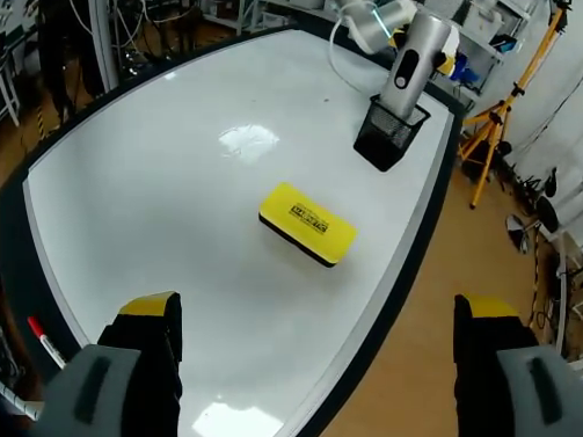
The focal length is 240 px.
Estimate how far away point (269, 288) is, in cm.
24.1
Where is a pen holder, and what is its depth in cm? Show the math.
Location: (385, 139)
Edge pixels: (366, 115), (409, 145)
Apparent size = √((409 - 366)² + (145 - 115)²) = 52 px
Real size ≈ 7.7 cm
Depth = focal length · real size / apparent size = 240 · 7.7 / 52 = 35.5 cm
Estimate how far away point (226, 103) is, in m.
0.394
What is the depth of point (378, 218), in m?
0.327
